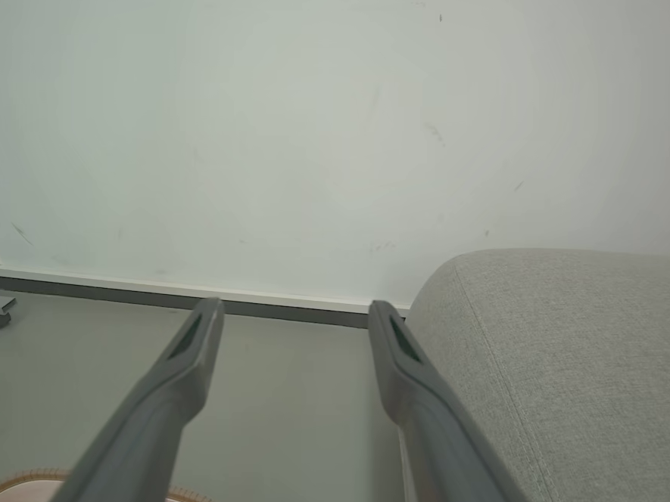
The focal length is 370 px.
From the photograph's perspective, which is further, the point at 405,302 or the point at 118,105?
the point at 405,302

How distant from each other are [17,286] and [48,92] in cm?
51.3

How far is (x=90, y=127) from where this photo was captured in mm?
697

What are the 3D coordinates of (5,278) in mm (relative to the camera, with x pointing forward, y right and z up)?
(855, -838, -65)

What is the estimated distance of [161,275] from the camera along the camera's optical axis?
2.762ft

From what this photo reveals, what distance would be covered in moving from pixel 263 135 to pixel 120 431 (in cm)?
67.5

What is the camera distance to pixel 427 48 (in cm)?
61.3

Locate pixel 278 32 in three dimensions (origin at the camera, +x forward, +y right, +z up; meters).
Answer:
(0.614, -0.092, 0.348)

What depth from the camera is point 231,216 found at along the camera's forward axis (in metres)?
0.761

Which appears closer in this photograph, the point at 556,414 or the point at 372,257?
the point at 556,414

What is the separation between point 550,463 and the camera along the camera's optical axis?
0.789 ft

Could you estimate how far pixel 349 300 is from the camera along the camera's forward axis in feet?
2.741

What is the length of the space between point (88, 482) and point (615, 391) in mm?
333

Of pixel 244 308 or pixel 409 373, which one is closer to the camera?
pixel 409 373

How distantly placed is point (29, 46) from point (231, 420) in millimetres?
763

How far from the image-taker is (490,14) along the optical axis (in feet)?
1.929

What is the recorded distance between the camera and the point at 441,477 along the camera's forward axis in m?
0.062
